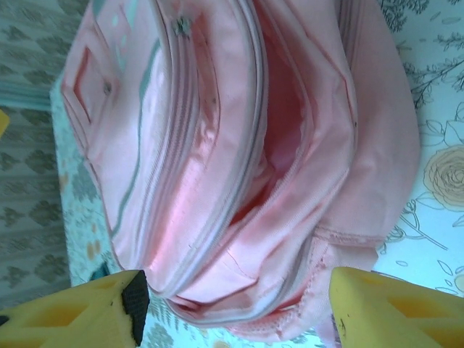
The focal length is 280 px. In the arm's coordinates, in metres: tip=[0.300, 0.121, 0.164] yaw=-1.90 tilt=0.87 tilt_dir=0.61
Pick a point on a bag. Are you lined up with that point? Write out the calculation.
Bag: pixel (245, 128)
Where the gripper would land if it went straight down: (356, 236)
Error right in the picture ≈ -0.026 m
Error up in the picture ≈ 0.059 m
Picture right, in the arm's axes = (cos(yaw), sin(yaw)) = (cos(-1.90), sin(-1.90)) = (-0.323, -0.946)
Picture up, in the arm's axes = (-sin(yaw), cos(yaw)) = (0.946, -0.323)
Move = error right * picture right + error up * picture up = -0.026 * (-0.323, -0.946) + 0.059 * (0.946, -0.323) = (0.064, 0.006) m
Target = tip + move = (0.300, 0.121) + (0.064, 0.006) = (0.364, 0.127) m
Distance to move = sqrt(0.064^2 + 0.006^2) = 0.064 m
Lined up (within 0.02 m)? 0.064 >= 0.02, so no
